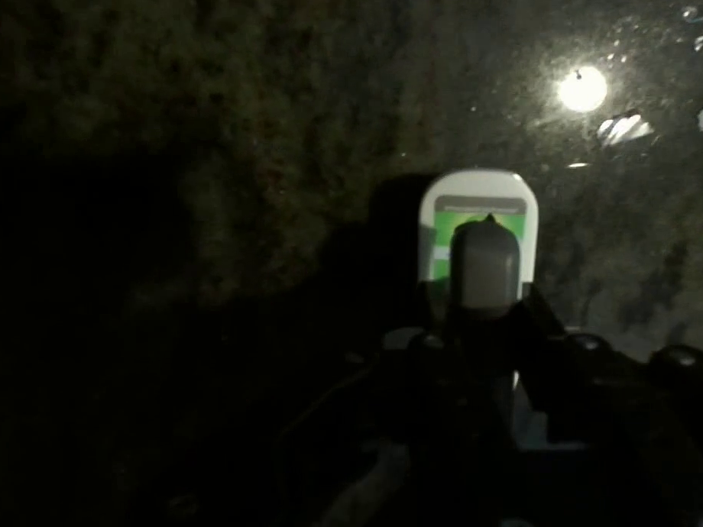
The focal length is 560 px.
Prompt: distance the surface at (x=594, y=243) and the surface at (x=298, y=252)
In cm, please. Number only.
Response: 11.7

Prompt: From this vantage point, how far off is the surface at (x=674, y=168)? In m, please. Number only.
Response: 0.216

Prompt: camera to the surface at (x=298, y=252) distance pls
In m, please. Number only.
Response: 0.211

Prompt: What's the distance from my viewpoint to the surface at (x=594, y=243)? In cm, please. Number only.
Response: 22.0

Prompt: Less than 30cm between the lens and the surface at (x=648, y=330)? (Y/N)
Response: Y.

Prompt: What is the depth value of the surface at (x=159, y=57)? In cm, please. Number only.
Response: 19.3

